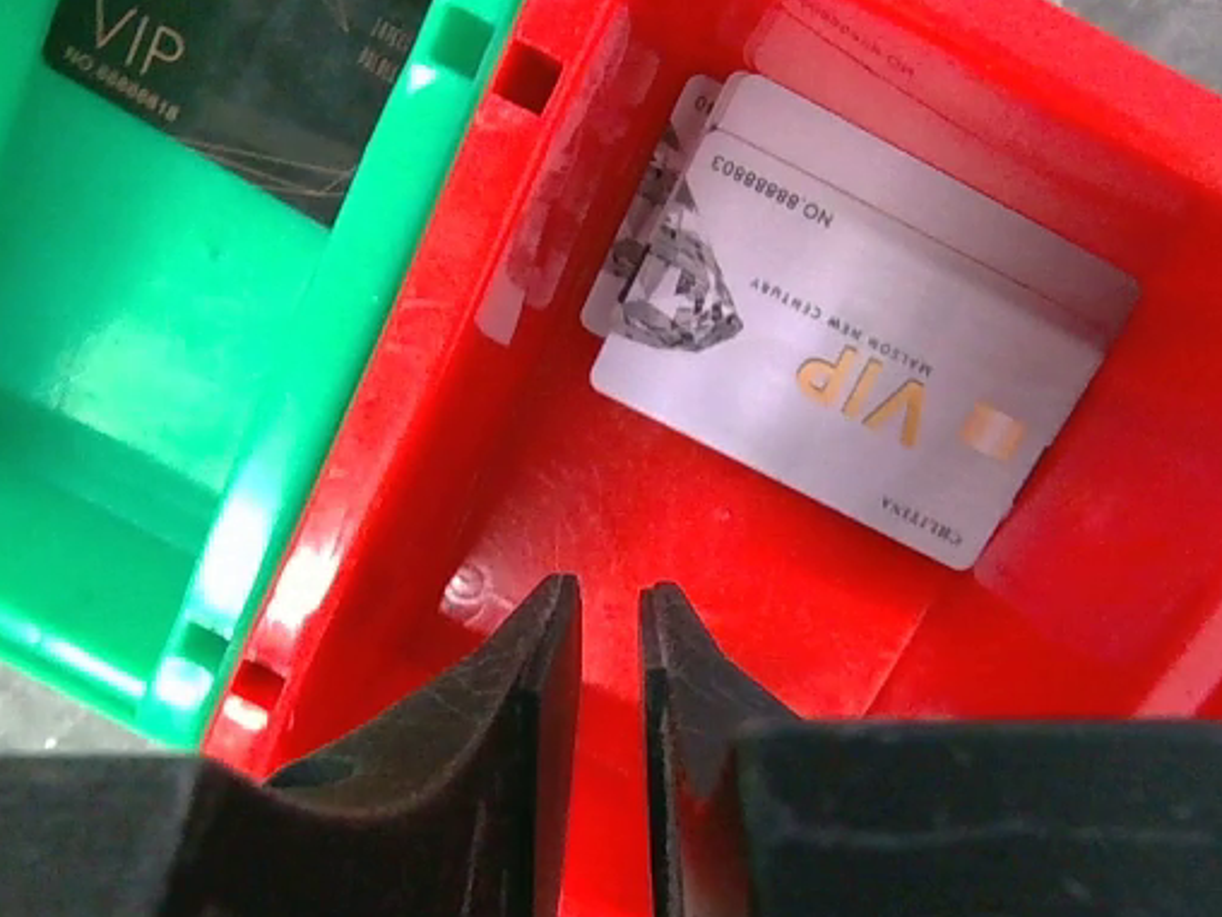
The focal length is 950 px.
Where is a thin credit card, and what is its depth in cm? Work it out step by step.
Location: (807, 333)
Edges: (647, 254), (1043, 452)
Size in the image = √((1043 - 647)² + (452 - 254)²) = 443 px
Actual size ≈ 8.8 cm
Depth = focal length × actual size / size in the image = 950 × 8.8 / 443 = 18.9 cm
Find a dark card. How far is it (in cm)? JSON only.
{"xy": [251, 32], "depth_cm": 18.7}
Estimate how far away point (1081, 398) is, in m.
0.19
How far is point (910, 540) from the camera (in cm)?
19.6
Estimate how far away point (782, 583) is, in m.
0.21
